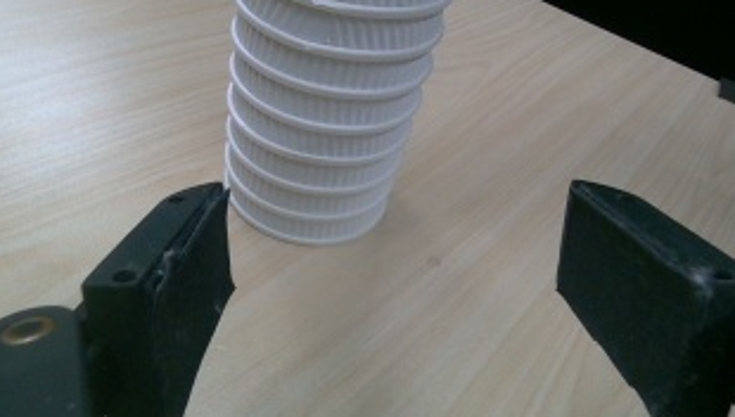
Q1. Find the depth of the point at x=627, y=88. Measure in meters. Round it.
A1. It's 0.41 meters away.

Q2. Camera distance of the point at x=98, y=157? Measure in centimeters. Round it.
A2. The depth is 23 centimeters.

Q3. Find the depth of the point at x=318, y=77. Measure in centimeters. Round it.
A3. About 17 centimeters.

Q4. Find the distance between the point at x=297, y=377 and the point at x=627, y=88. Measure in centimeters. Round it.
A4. Looks like 36 centimeters.

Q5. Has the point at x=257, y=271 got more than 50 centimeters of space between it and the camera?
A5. No.

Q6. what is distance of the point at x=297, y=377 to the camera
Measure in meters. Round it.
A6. 0.18 meters from the camera.

